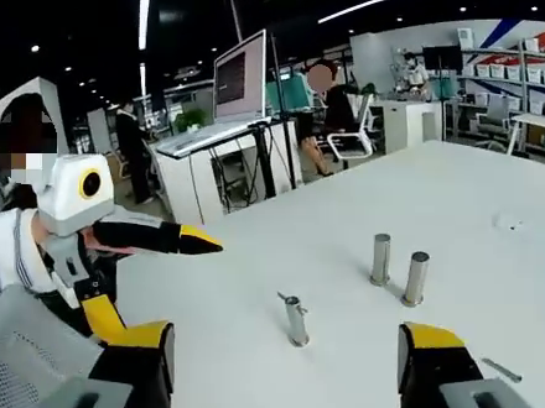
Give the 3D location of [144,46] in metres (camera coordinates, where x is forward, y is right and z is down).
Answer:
(3.761, -2.342, -2.914)

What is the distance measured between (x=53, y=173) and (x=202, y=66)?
5.586 m

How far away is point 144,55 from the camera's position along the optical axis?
4.197 metres

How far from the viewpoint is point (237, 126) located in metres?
0.608

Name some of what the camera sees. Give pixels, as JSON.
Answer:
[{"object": "loose cotter pin", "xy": [501, 369]}]

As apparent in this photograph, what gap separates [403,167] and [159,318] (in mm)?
697

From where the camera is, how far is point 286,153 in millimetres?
1955

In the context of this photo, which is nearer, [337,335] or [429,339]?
[429,339]

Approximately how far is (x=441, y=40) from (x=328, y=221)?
558.1 centimetres

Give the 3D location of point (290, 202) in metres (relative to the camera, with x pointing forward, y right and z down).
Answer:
(0.587, 0.040, -0.004)

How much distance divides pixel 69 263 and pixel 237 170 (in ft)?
8.483

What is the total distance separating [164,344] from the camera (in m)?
0.081

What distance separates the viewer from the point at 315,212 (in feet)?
1.703

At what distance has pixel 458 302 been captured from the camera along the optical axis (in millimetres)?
231

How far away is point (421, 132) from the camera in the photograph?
3104mm

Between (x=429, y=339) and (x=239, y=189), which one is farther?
(x=239, y=189)

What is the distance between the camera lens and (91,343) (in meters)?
0.220
